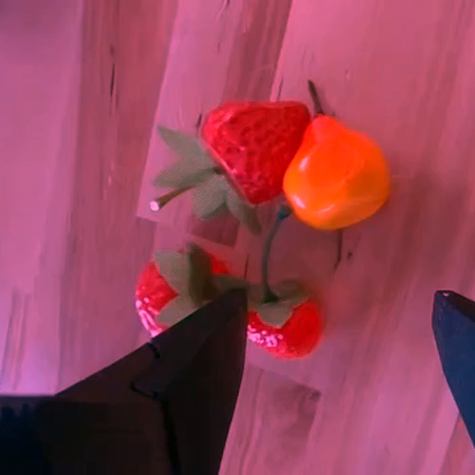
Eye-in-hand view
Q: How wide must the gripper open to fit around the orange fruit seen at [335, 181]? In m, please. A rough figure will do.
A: 0.03 m
